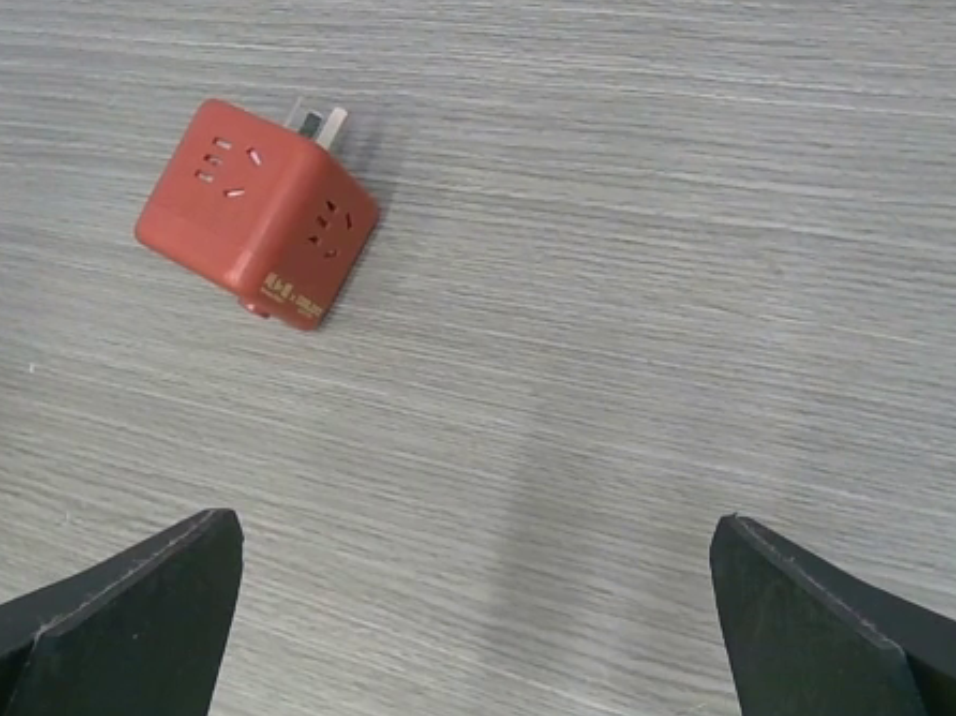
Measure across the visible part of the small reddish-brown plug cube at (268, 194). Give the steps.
True size: about 7.2 cm
Endpoints: (179, 145), (362, 247)
Size in pixels = sqrt((362 - 179)^2 + (247 - 145)^2) = 210 px
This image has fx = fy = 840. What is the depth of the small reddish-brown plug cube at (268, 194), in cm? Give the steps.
Depth = focal length * true size / size in pixels = 840 * 7.2 / 210 = 28.8 cm
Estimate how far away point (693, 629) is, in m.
0.272
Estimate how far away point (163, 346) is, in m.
0.346
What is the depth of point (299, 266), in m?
0.293
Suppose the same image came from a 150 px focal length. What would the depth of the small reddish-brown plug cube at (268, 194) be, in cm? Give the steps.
Depth = focal length * true size / size in pixels = 150 * 7.2 / 210 = 5.1 cm
